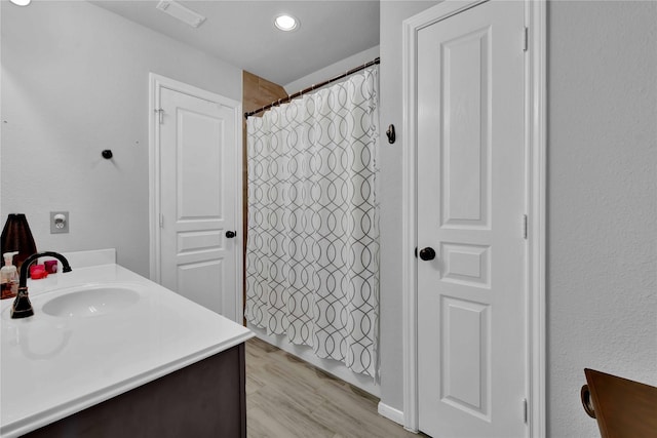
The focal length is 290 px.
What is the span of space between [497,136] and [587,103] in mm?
295

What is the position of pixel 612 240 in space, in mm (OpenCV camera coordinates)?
(983, 75, 1004)

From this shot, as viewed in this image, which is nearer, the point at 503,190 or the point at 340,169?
the point at 503,190

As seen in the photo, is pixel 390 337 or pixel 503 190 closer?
pixel 503 190

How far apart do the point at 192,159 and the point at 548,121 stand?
219 cm

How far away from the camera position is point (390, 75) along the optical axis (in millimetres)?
1549

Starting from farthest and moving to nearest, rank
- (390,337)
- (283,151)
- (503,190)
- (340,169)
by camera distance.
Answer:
(283,151)
(340,169)
(390,337)
(503,190)

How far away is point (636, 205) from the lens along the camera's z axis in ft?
3.16

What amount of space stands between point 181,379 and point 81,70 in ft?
6.50

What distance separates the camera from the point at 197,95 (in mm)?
2246

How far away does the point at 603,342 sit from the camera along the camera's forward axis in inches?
40.1

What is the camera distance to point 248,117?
2.54 meters

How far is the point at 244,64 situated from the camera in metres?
2.46

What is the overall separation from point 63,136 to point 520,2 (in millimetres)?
2371

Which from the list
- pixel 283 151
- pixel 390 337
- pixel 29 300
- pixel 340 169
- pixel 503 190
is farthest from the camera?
pixel 283 151

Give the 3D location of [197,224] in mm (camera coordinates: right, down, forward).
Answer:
(-1020, 40, 2258)

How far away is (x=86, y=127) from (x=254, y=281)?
156 centimetres

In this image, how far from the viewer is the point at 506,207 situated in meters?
1.22

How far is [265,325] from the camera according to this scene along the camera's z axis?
95.0 inches

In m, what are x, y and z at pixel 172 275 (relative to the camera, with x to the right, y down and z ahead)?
(-1.15, 0.42, 2.14)

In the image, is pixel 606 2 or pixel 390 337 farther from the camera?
pixel 390 337

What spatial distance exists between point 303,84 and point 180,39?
105 cm

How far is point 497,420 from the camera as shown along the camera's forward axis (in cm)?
125
